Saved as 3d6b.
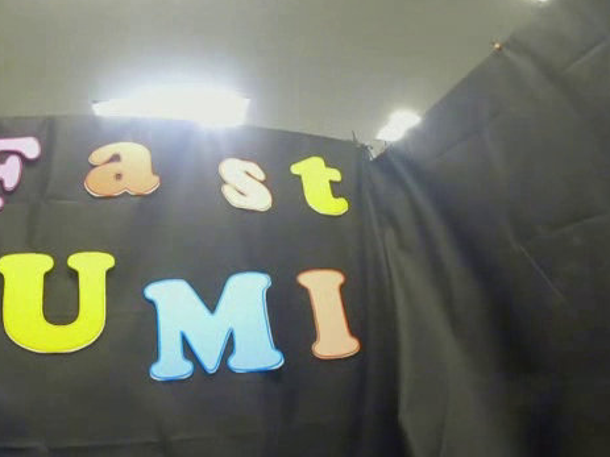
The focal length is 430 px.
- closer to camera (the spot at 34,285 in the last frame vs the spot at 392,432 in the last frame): spot at 34,285 in the last frame
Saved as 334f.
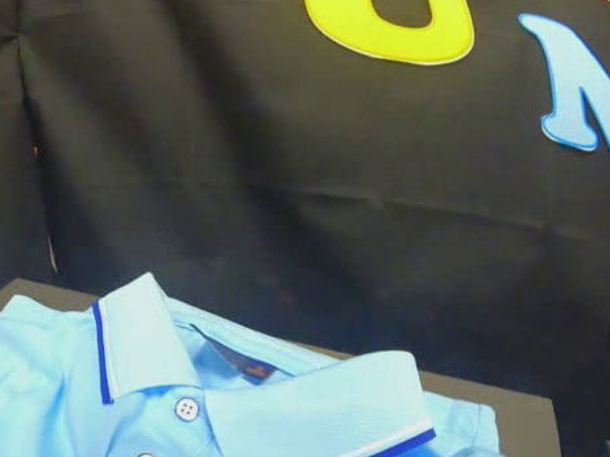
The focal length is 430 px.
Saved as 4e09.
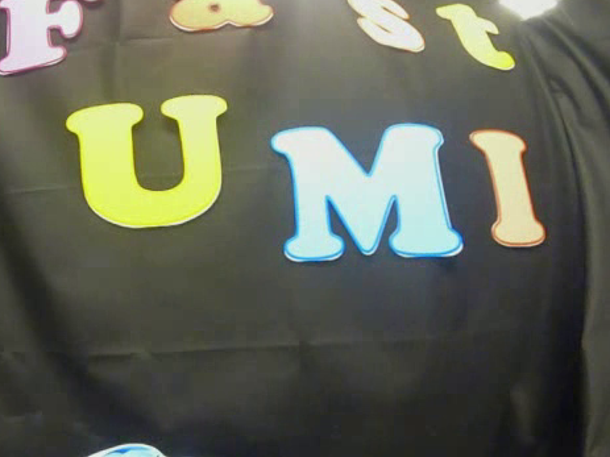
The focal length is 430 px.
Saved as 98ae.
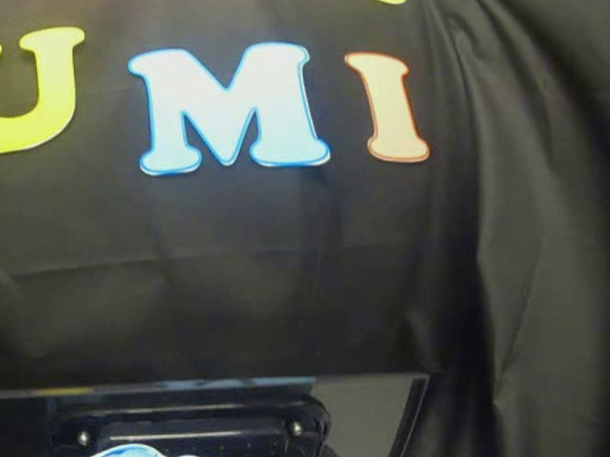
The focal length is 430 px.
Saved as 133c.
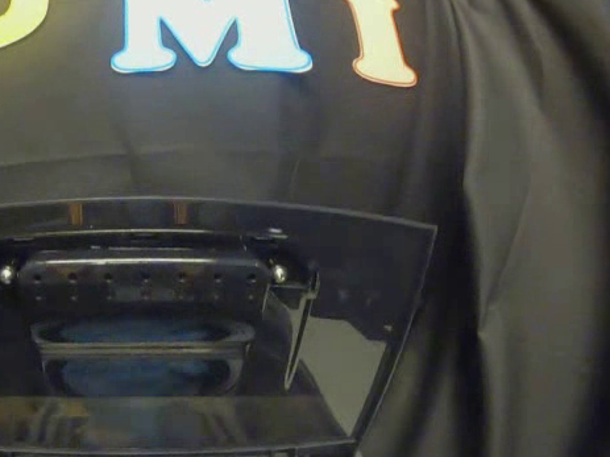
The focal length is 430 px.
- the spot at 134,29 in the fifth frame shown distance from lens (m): 0.65
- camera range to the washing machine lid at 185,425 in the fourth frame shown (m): 0.23
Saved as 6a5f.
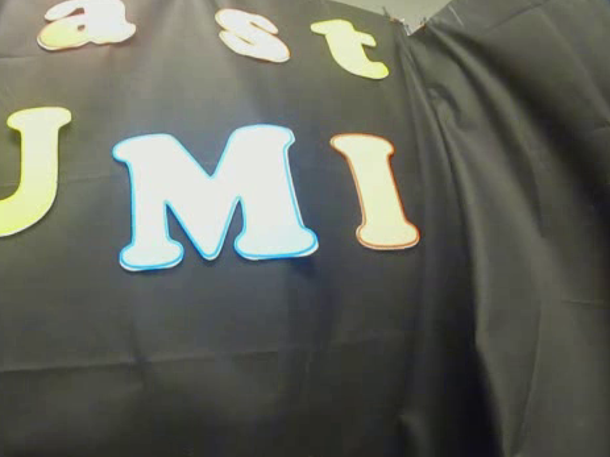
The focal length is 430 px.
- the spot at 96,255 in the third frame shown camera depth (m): 0.77
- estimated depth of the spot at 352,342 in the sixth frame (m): 0.79
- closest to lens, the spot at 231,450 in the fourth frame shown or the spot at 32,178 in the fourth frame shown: spot at 231,450 in the fourth frame shown
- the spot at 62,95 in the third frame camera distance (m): 0.78
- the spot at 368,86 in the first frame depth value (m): 2.87
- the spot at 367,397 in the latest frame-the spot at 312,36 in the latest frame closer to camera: spot at 367,397 in the latest frame
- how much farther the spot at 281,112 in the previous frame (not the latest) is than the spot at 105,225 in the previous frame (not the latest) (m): 0.57
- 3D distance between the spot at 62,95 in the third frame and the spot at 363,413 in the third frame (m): 0.98
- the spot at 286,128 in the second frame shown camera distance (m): 0.70
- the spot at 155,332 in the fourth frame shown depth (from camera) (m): 0.76
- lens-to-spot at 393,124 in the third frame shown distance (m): 0.88
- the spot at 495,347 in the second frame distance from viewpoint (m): 0.77
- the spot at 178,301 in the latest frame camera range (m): 0.69
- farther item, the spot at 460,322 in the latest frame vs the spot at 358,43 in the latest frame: spot at 358,43 in the latest frame
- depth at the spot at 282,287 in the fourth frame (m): 0.83
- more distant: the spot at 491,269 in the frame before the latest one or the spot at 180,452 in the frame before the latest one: spot at 491,269 in the frame before the latest one
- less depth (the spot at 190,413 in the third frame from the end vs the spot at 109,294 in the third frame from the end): spot at 190,413 in the third frame from the end
